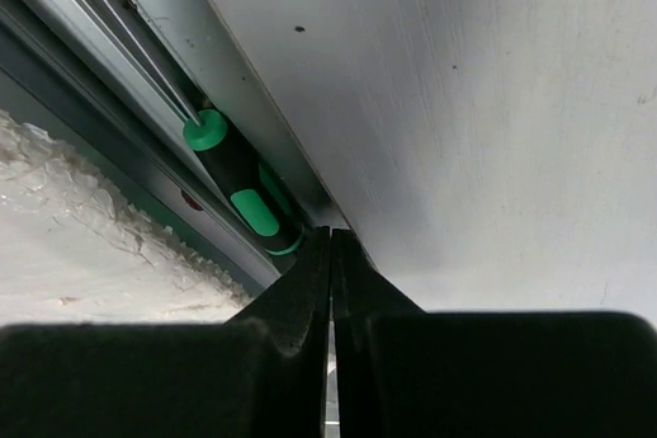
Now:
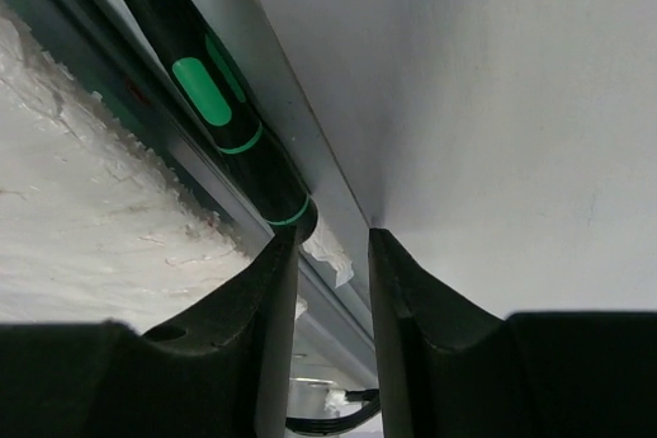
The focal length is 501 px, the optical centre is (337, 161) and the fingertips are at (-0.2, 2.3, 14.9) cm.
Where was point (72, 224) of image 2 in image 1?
[136, 318]
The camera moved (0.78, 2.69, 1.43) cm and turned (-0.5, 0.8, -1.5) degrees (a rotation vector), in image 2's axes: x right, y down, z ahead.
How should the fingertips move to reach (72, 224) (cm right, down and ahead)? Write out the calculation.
Match in image 1: (136, 318)
Lens distortion: small
Without the rotation = (136, 318) rotated by (0.5, -0.8, 1.5) degrees = (124, 309)
Disparity in y = 309 - 224 = 85 px
Pixels from centre = 309 - 161 = 148 px
Depth = (focal length · move down - pixels from centre · move ahead) / disparity = (501 · 2.69 - 148 · 1.43) / 85 = (1347.69 - 211.64) / 85 = 1136.05 / 85 = 13.4 cm
Right of the camera = (x - centre x) · depth / focal length = (72 - 337) · 13.4 / 501 = -7.1 cm
Down from the camera = (y - centre y) · depth / focal length = (224 - 161) · 13.4 / 501 = 1.7 cm
From the fingertips = (right, down, depth) - fingertips = (-7.1, 1.7, 13.4) - (-0.2, 2.3, 14.9) = (-6.9, -0.6, -1.5) cm
Between the fingers? no
